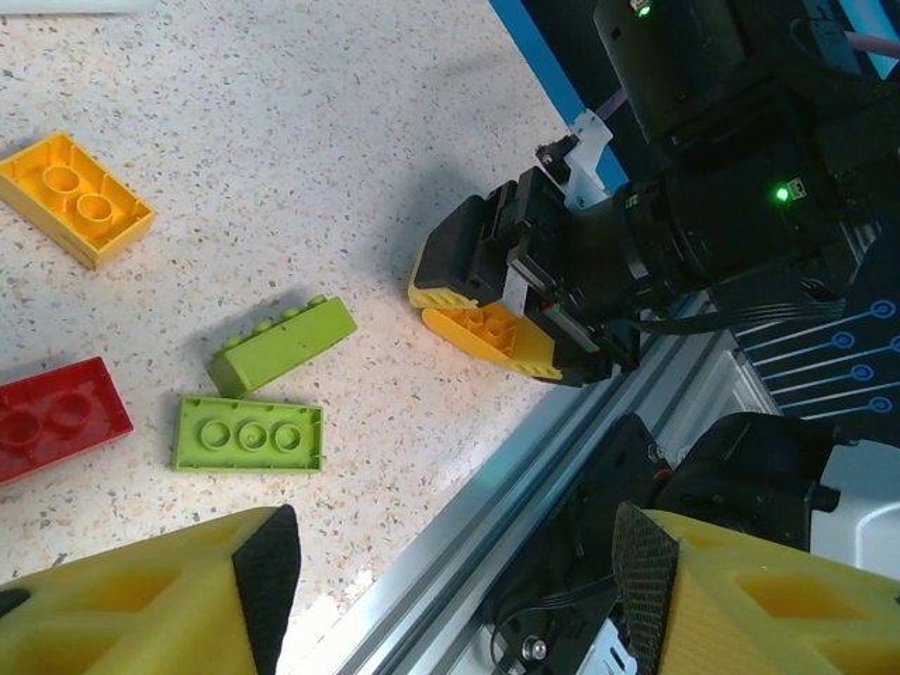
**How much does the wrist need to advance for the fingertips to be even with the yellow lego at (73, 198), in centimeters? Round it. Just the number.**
16

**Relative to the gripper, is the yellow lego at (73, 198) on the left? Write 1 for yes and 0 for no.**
1

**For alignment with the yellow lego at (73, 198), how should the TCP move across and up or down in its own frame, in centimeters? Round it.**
left by 16 / up by 2

